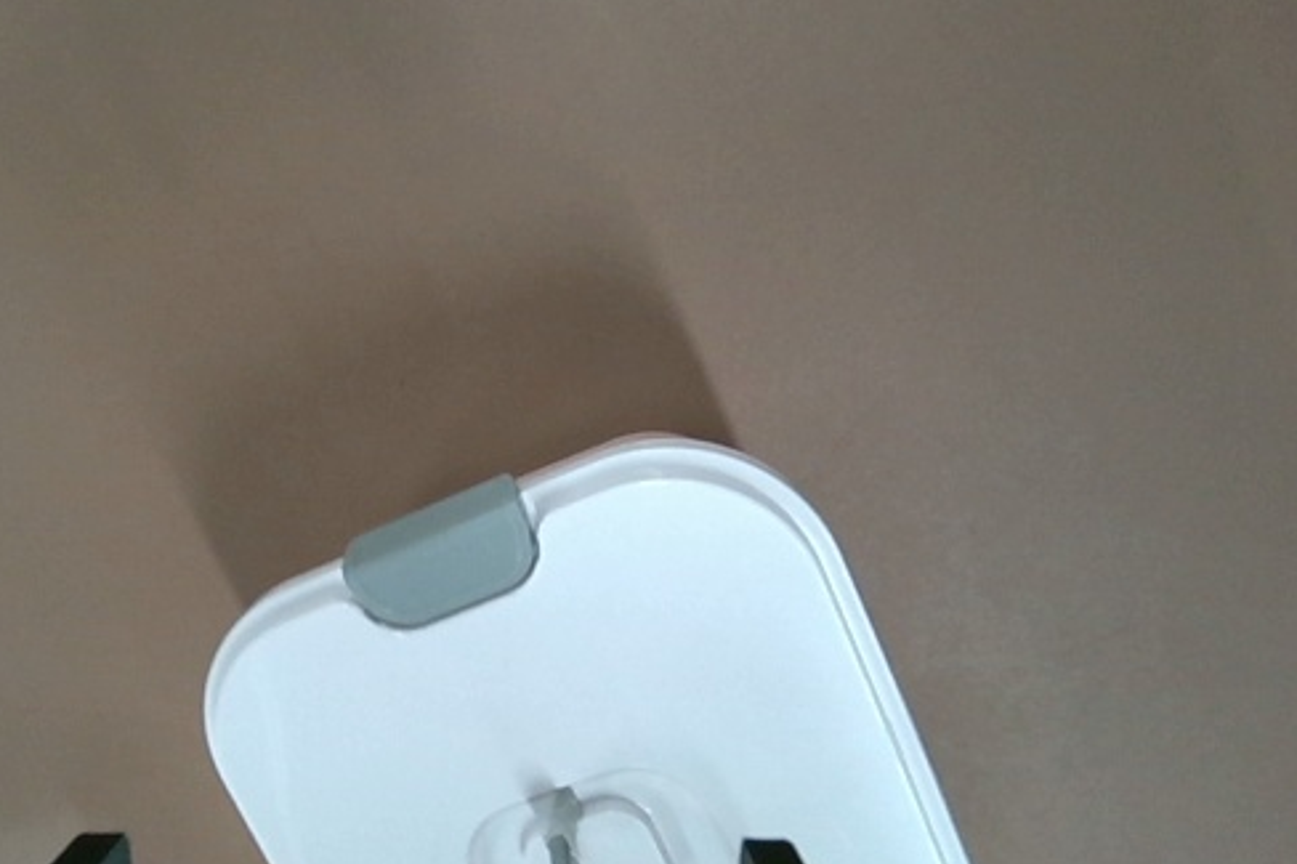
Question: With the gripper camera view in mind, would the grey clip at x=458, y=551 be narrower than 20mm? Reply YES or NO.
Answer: NO

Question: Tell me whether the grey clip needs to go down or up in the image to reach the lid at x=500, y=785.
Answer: down

